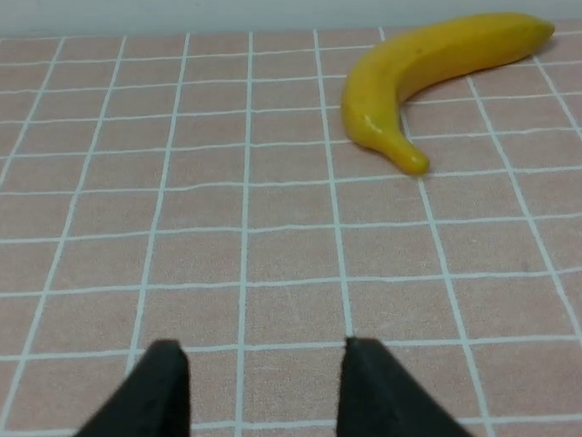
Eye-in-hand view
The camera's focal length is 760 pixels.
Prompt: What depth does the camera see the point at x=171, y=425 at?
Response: The depth is 9.2 cm.

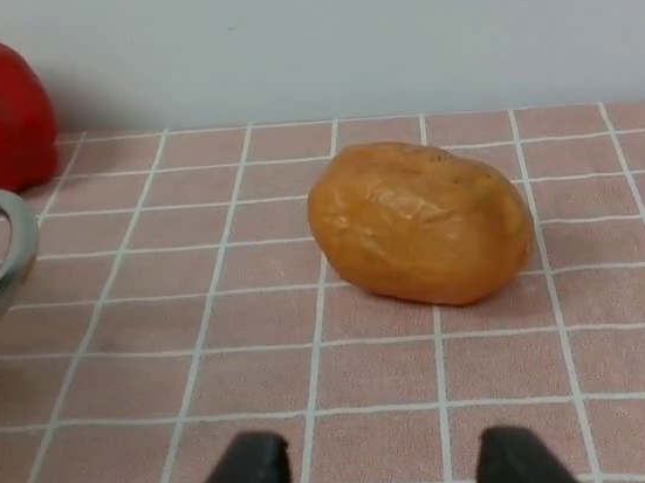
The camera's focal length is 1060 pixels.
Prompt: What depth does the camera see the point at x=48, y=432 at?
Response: The depth is 37.3 cm.

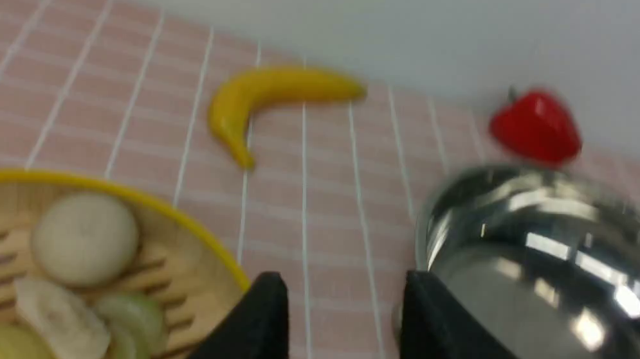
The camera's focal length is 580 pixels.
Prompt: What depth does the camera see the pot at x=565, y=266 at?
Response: The depth is 44.2 cm.

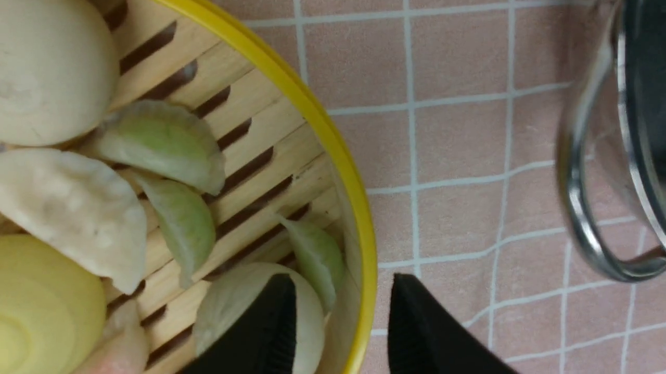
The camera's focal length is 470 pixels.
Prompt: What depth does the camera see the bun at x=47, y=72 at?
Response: The depth is 12.3 cm.

